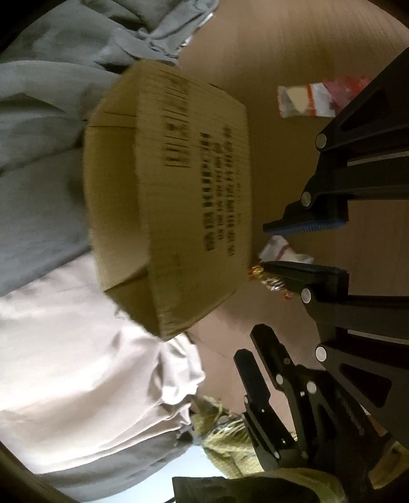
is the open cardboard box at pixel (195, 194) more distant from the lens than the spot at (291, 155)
no
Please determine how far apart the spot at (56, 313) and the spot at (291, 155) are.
~34.9 cm
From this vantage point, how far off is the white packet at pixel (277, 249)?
~21.4 cm
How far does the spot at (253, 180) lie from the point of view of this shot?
~21.7 cm
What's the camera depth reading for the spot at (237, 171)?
~18.9 cm
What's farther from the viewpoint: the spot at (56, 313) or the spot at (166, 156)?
the spot at (56, 313)
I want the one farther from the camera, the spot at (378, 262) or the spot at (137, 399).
the spot at (137, 399)
